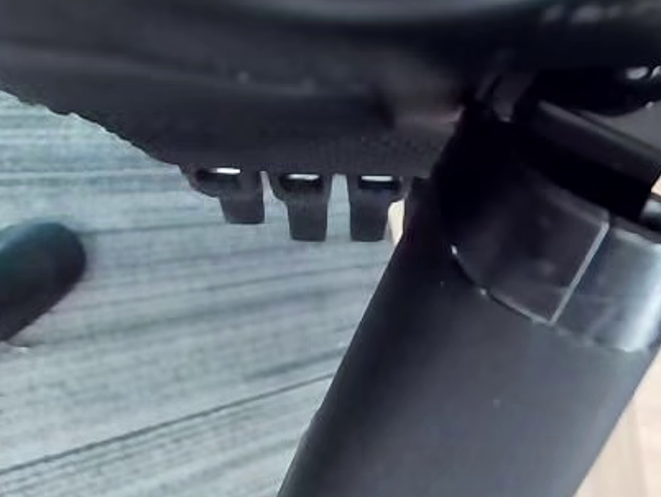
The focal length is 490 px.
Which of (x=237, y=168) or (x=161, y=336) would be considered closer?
(x=237, y=168)

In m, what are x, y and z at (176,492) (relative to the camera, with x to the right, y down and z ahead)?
(-0.149, 0.235, 0.465)

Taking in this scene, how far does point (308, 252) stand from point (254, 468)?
24.1 centimetres

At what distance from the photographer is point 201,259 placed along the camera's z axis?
1.694 feet

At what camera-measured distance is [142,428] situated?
1.519ft

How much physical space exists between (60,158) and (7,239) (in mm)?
87

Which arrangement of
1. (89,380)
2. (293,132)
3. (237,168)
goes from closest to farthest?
(293,132) < (237,168) < (89,380)

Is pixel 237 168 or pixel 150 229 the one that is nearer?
pixel 237 168

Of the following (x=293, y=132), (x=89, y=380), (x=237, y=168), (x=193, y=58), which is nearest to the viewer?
(x=193, y=58)

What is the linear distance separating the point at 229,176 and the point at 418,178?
4.2cm

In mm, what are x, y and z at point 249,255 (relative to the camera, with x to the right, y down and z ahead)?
(-86, 9, 538)

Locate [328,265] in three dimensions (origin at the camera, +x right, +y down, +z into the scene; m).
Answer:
(-0.003, 0.020, 0.579)

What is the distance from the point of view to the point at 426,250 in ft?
0.179

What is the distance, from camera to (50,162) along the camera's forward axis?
475mm

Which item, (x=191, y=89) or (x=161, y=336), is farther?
(x=161, y=336)

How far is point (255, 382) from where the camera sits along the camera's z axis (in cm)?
51.7

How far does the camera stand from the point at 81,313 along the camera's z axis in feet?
1.518

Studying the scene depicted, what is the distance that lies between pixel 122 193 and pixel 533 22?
0.499 m

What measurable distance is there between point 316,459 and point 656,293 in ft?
0.150

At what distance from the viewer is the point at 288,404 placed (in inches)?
20.85

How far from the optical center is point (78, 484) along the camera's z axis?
434mm

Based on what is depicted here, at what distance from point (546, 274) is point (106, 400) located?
48.6 centimetres

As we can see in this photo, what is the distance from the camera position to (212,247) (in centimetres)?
52.3
